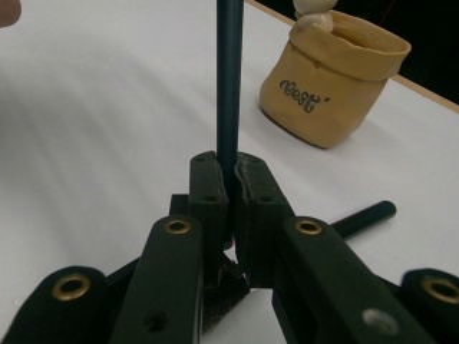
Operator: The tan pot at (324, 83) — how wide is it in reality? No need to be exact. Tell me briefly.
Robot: Edge to edge, the tan pot at (324, 83) spans 7 centimetres.
